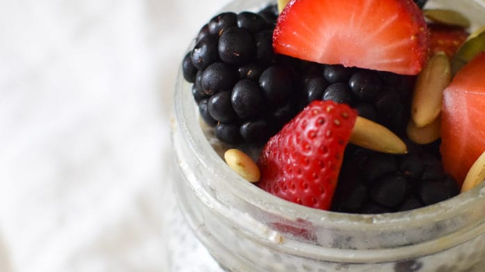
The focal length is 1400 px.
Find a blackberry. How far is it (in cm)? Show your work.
Location: (241, 76)
Edge pixels: (226, 11), (258, 142)
Size in the image = √((258 − 226)² + (142 − 11)²) = 135 px
Real size ≈ 2.5 cm
Distance from the camera = focal length × real size / size in the image = 1400 × 2.5 / 135 = 25.9 cm
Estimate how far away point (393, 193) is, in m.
0.25
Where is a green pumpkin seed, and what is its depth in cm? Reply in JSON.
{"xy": [479, 44], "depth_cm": 27.1}
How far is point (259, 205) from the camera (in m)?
0.25
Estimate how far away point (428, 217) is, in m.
0.25
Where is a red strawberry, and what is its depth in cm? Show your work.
Location: (354, 24)
Edge pixels: (279, 14), (428, 35)
Size in the image = √((428 − 279)² + (35 − 14)²) = 150 px
Real size ≈ 2.7 cm
Distance from the camera = focal length × real size / size in the image = 1400 × 2.7 / 150 = 25.2 cm
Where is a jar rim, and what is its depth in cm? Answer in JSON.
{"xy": [443, 210], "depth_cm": 24.7}
